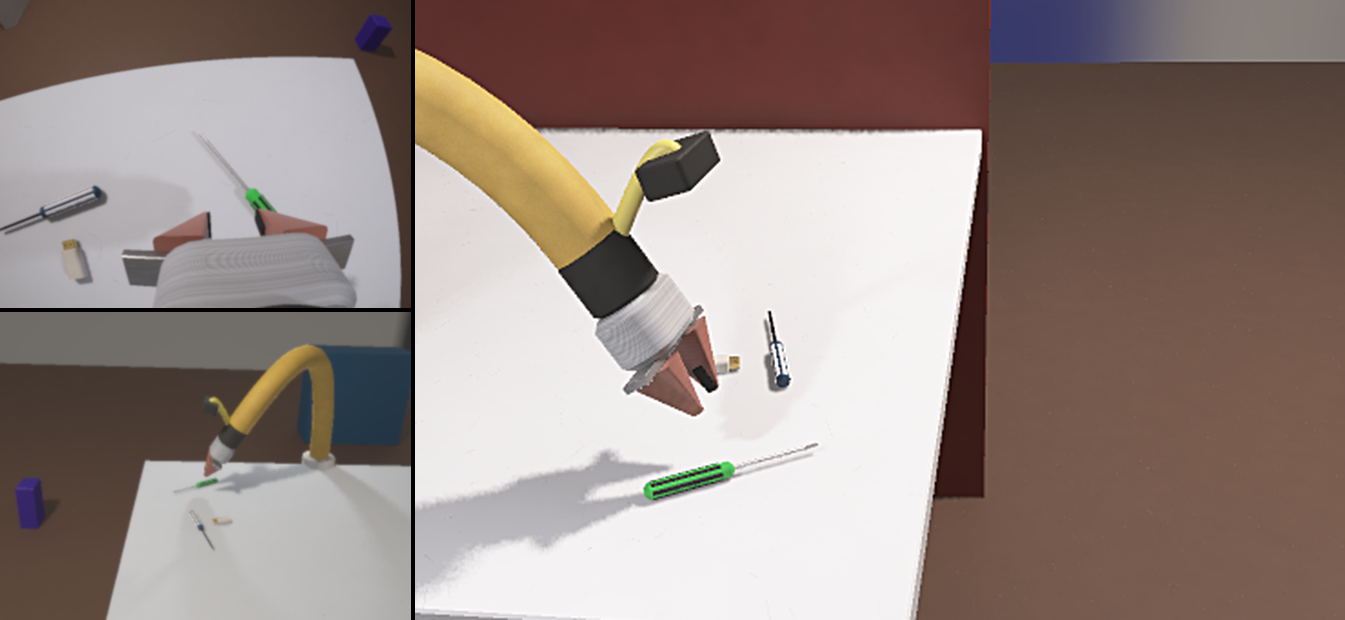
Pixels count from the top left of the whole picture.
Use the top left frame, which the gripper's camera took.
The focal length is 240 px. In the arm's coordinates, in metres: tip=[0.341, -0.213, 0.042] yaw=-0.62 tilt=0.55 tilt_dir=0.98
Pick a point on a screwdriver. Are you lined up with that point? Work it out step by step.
Screwdriver: pixel (252, 193)
Spot straight below the gripper: (228, 217)
Offset right in the image ~ 0.020 m
Offset up in the image ~ 0.019 m
Image right, in the arm's axes = (cos(yaw), sin(yaw)) = (cos(-0.62), sin(-0.62)) = (0.814, -0.581)
Image up, in the arm's axes = (-sin(yaw), cos(yaw)) = (0.581, 0.814)
Move = offset right * image right + offset up * image up = 0.020 * (0.814, -0.581) + 0.019 * (0.581, 0.814) = (0.027, 0.004) m
New position = tip + move = (0.341, -0.213) + (0.027, 0.004) = (0.368, -0.209) m
Distance to move = sqrt(0.027**2 + 0.004**2) = 0.027 m
Lined up (within 0.02 m)? 0.027 >= 0.02, so no
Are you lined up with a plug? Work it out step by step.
Plug: pixel (73, 260)
Spot straight below the gripper: (228, 217)
Offset right in the image ~ -0.140 m
Offset up in the image ~ -0.041 m
Image right, in the arm's axes = (cos(yaw), sin(yaw)) = (cos(-0.62), sin(-0.62)) = (0.814, -0.581)
Image up, in the arm's axes = (-sin(yaw), cos(yaw)) = (0.581, 0.814)
Move = offset right * image right + offset up * image up = -0.140 * (0.814, -0.581) + (-0.041) * (0.581, 0.814) = (-0.138, 0.048) m
New position = tip + move = (0.341, -0.213) + (-0.138, 0.048) = (0.203, -0.165) m
Distance to move = sqrt((-0.138)**2 + 0.048**2) = 0.146 m
Lined up (within 0.02 m)? 0.146 >= 0.02, so no
